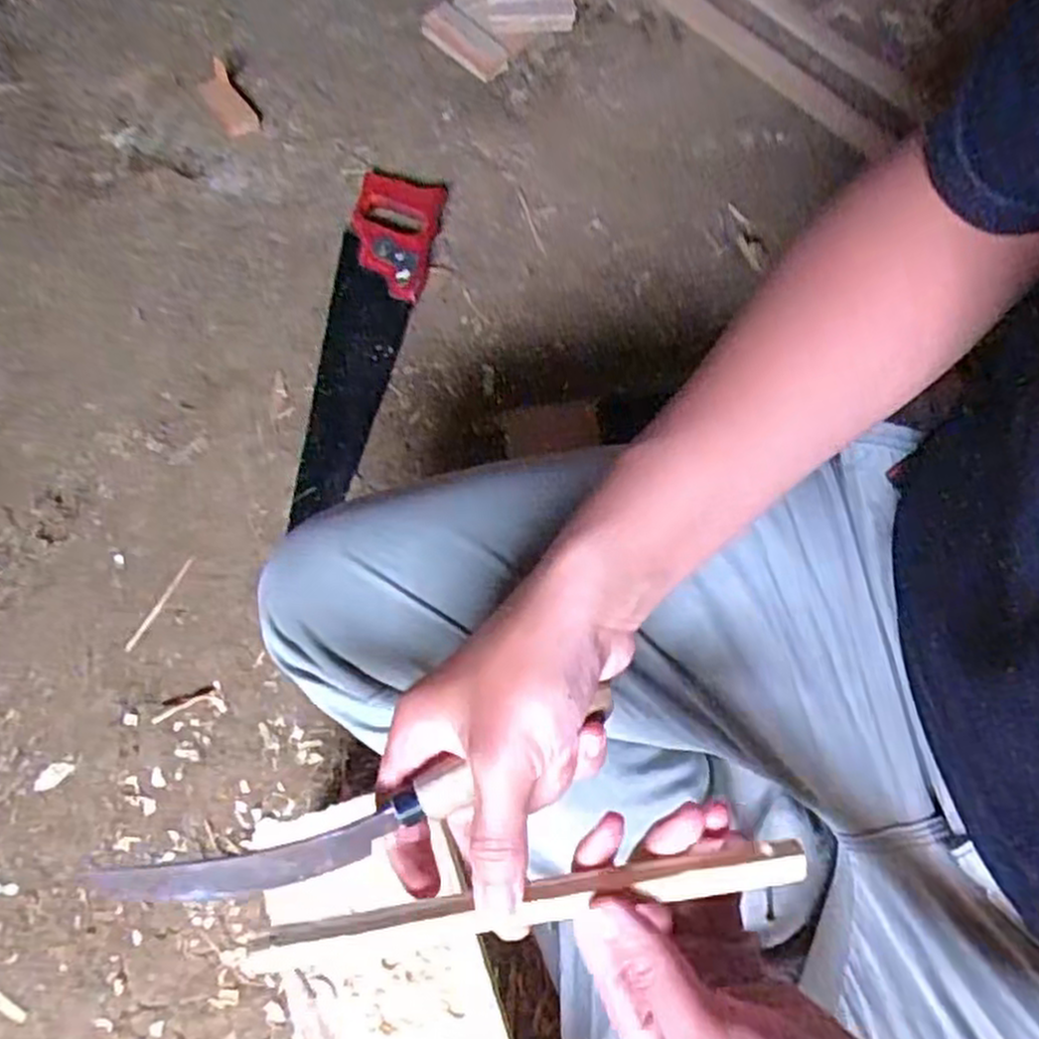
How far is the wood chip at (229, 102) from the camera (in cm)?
90.8
